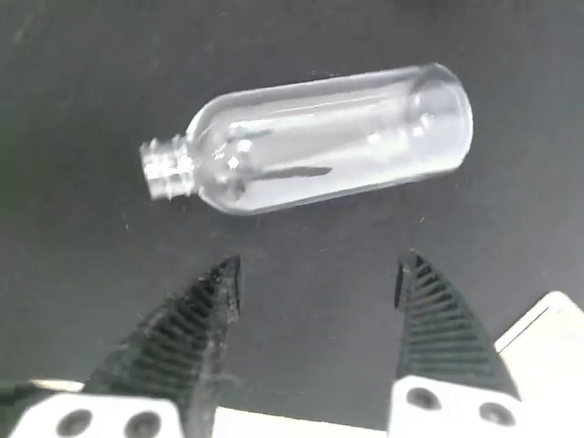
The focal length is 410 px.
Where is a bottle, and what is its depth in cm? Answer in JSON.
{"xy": [297, 123], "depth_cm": 15.7}
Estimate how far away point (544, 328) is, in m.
0.27
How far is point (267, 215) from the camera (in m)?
0.17
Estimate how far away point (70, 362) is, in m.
0.18
